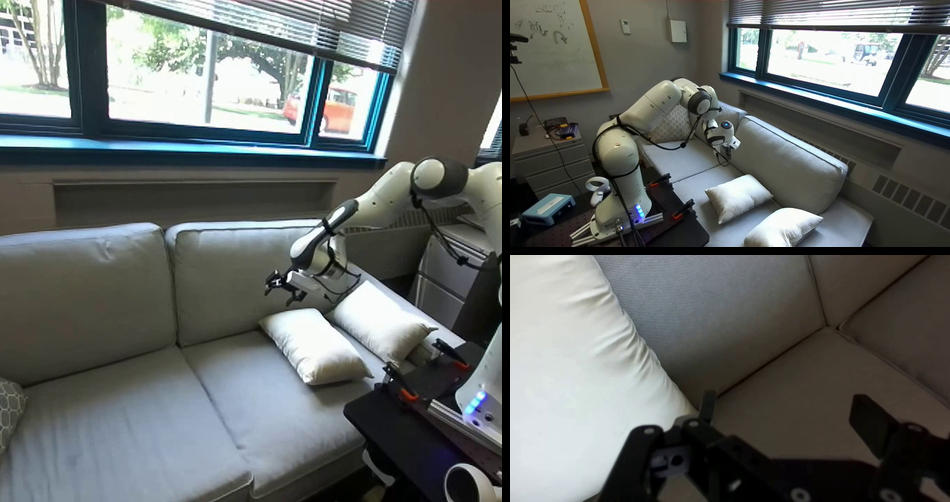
Point x=599, y=283 lies at a distance from the white cushion @ x=575, y=375 of about 10.7 cm.
In the real scene, point x=910, y=318 and point x=723, y=413 are separated by 40.1 cm, point to point.
The direct distance between point x=730, y=270 and point x=797, y=323 works out to 17.6 cm.
Point x=730, y=270 sits deeper in the scene than the white cushion @ x=575, y=375, by 8.2 cm.
In camera coordinates, point x=910, y=318 has a depth of 48.3 cm.
The distance of point x=761, y=358 from point x=737, y=410 is about 11.1 cm.
